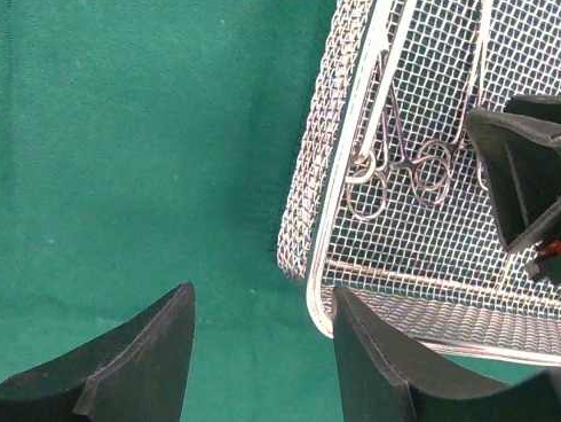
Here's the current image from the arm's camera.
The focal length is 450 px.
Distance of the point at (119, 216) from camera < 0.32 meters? Yes.
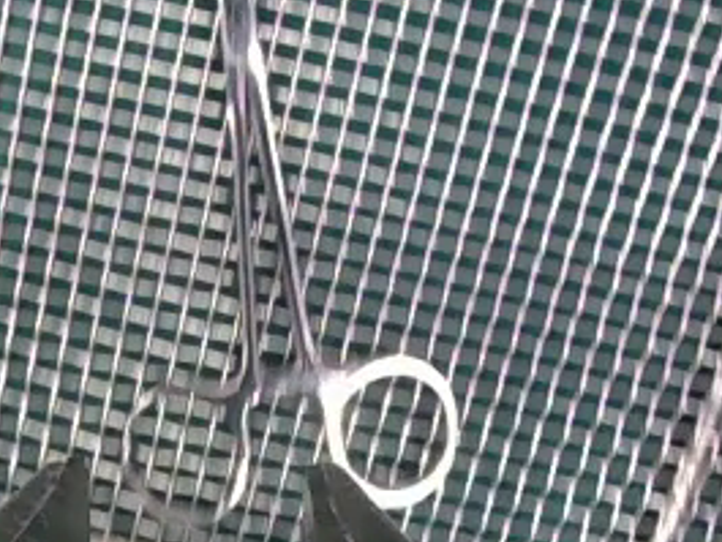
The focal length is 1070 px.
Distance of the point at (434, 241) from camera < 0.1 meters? No.
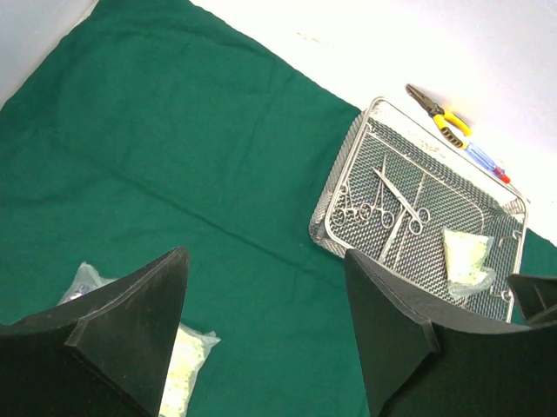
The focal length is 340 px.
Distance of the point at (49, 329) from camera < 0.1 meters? Yes.
